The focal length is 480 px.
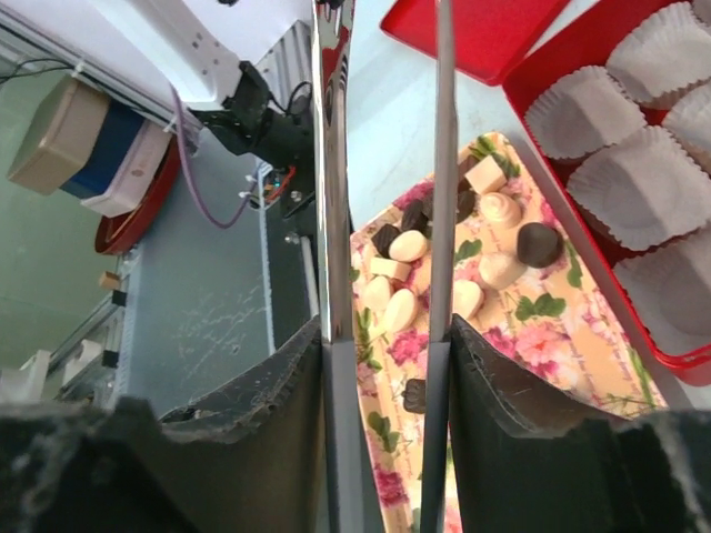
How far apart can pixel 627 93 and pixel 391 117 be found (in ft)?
0.886

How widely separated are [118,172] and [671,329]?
0.896 metres

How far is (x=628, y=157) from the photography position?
321 millimetres

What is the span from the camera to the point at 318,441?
0.111 meters

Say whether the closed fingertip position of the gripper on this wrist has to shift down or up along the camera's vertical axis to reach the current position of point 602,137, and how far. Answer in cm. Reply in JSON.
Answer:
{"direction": "up", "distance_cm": 11.6}

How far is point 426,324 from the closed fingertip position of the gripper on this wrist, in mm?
262

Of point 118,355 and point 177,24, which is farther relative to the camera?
point 118,355

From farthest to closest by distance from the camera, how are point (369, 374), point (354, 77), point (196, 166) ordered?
1. point (196, 166)
2. point (354, 77)
3. point (369, 374)

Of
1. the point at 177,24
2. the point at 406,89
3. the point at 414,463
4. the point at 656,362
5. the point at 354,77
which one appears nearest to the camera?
the point at 656,362

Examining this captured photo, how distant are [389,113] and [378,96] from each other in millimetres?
42

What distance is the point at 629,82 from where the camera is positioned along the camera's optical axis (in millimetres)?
341

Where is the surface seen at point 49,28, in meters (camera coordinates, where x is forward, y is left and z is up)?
(0.795, 0.489, 0.382)

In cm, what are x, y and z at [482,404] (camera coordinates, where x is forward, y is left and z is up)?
(8.0, -2.2, -2.3)

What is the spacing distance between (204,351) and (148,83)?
538 millimetres

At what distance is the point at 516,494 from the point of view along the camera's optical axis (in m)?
0.059

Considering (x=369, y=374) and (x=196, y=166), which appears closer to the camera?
(x=369, y=374)

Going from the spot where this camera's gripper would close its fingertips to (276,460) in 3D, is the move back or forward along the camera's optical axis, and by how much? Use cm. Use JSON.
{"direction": "back", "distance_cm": 7.4}

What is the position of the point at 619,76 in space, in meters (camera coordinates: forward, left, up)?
(0.350, -0.202, 0.146)

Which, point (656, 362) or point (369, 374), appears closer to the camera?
point (656, 362)

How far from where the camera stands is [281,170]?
64.2cm

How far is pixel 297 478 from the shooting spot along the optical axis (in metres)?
0.089

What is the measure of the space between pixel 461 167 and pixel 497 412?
0.372 meters

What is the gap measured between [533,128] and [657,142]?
4.16 inches

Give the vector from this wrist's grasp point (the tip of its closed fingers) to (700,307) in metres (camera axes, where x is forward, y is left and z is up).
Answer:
(0.113, -0.190, -0.005)

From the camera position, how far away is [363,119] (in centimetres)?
58.6

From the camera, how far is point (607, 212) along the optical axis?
12.60 inches

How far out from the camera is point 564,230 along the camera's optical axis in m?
0.350
